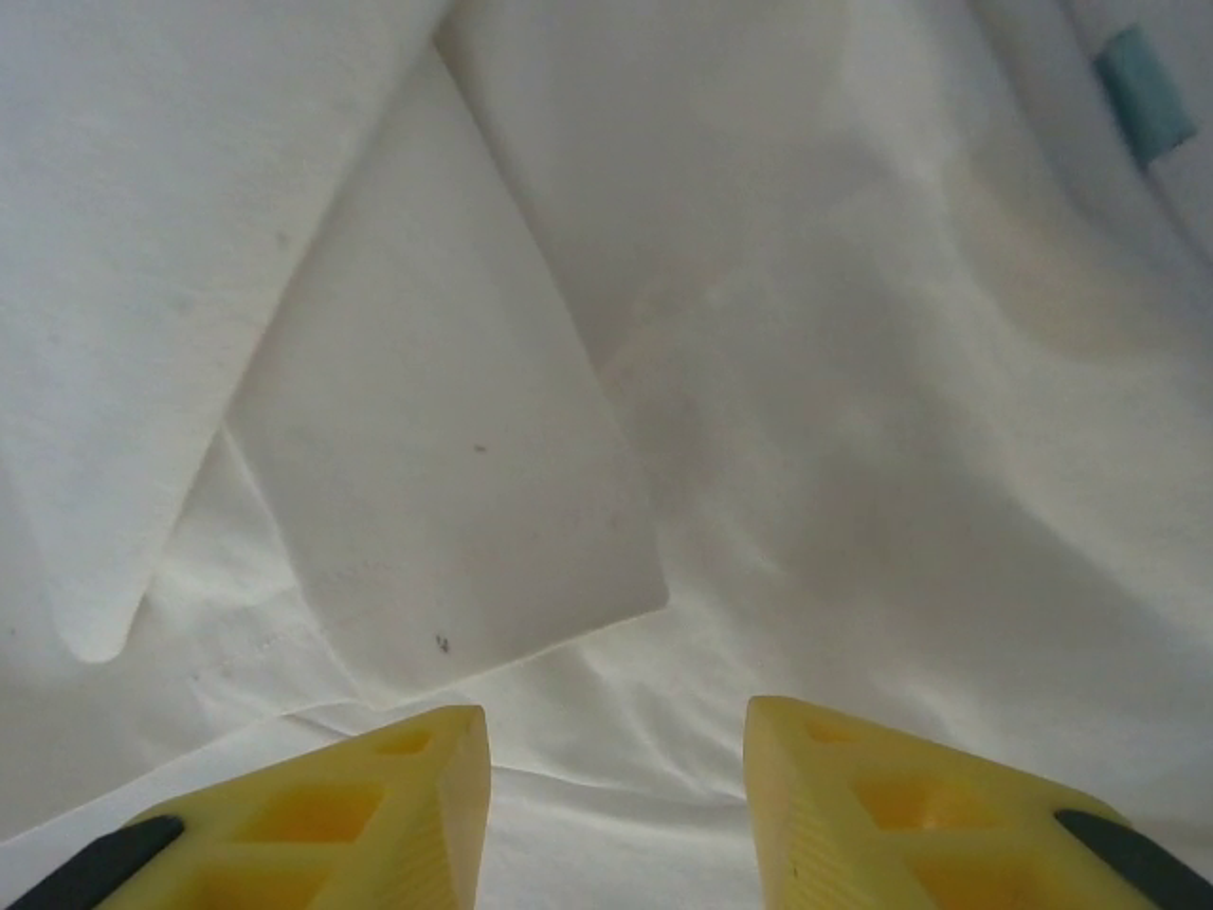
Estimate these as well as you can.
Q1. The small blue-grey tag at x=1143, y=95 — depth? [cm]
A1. approx. 8.1 centimetres

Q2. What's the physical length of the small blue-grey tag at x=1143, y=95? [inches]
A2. approx. 0.5 inches

